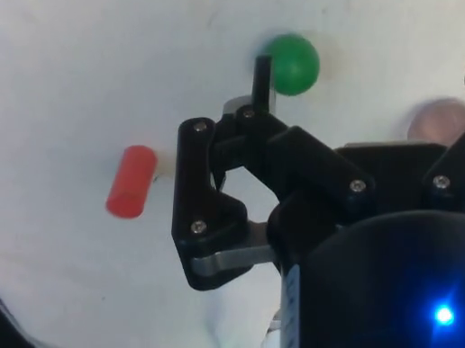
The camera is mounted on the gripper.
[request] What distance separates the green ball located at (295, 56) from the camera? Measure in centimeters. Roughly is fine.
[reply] 38cm
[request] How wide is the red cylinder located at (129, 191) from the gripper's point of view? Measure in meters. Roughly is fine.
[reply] 0.03m
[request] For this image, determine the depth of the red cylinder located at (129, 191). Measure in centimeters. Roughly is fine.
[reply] 44cm
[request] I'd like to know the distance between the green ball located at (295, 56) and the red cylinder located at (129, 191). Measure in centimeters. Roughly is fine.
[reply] 17cm
